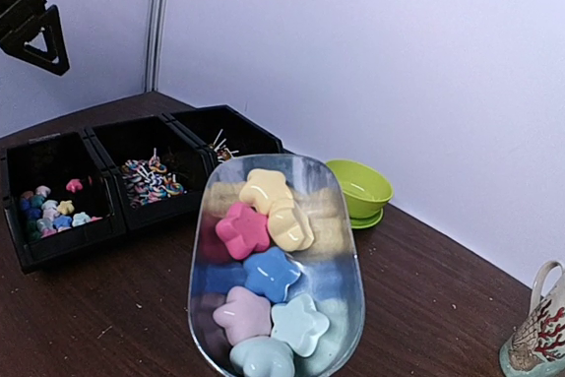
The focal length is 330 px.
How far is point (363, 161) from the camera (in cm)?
57.2
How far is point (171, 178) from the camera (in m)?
0.441
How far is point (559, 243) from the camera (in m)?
0.414
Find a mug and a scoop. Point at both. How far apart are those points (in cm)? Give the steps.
Mug: pixel (545, 345), depth: about 25.9 cm
Scoop: pixel (329, 264), depth: about 13.1 cm
Difference in the image plane: about 29.1 cm
Depth difference = 25.9 - 13.1 = 12.8 cm
Distance = sqrt(difference in the image plane^2 + depth difference^2) = sqrt(29.1^2 + 12.8^2) = 31.8 cm
